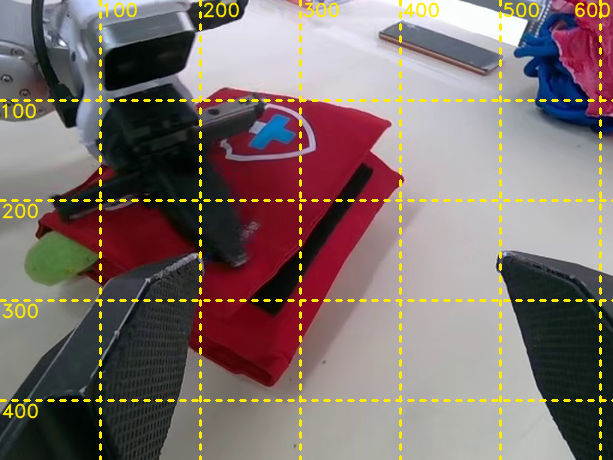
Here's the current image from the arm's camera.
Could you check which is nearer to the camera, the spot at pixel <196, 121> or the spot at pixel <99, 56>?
the spot at pixel <99, 56>

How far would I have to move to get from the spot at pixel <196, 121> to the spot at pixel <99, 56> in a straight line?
around 57 millimeters

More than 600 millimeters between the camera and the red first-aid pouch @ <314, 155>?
nope

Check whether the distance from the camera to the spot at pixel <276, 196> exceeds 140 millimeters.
yep

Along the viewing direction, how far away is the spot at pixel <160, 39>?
around 187 millimeters

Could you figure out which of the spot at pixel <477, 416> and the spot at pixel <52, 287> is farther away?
the spot at pixel <52, 287>

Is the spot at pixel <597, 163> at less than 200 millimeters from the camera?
nope

